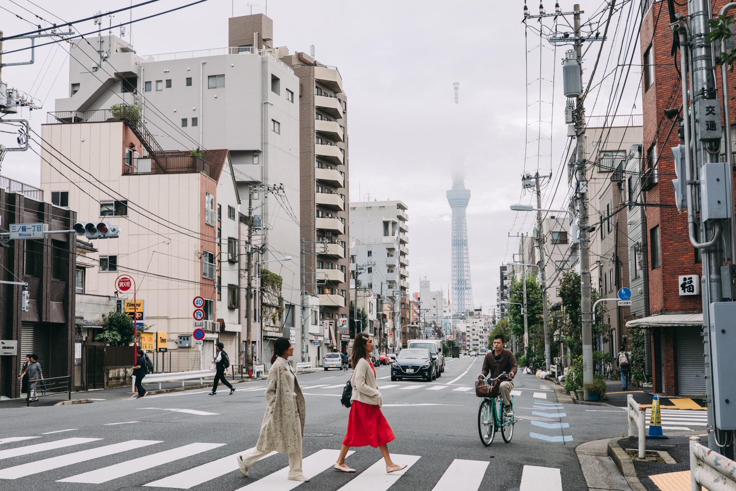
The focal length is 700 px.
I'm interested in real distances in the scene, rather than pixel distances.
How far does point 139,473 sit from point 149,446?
2.46m

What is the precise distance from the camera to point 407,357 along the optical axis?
35.1 m

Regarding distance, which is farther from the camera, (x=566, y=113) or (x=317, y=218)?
(x=317, y=218)

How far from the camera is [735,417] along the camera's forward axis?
21.8 feet

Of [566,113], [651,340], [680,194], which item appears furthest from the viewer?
[651,340]

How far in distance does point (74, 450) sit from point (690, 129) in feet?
30.8

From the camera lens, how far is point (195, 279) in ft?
146

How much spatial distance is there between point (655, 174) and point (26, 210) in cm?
2445

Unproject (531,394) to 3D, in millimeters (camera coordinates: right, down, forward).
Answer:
(6189, 5626, 26328)

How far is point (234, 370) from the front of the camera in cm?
4612

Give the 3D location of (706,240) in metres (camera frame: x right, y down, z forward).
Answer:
(3.49, -0.05, 7.19)

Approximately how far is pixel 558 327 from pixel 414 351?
15.8m

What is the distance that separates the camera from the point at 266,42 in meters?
72.1

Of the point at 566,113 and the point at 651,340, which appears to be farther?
the point at 651,340

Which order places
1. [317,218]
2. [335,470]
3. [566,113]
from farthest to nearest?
[317,218] > [566,113] > [335,470]

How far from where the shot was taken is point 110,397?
26.2 meters

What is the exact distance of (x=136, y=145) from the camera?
1852 inches

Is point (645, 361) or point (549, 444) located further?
point (645, 361)

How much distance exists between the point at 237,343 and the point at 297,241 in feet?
65.7

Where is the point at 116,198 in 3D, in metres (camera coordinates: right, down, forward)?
(-16.08, -3.01, 44.59)

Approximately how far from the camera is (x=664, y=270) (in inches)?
976

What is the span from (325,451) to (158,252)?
119 feet

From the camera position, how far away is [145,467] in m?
8.91
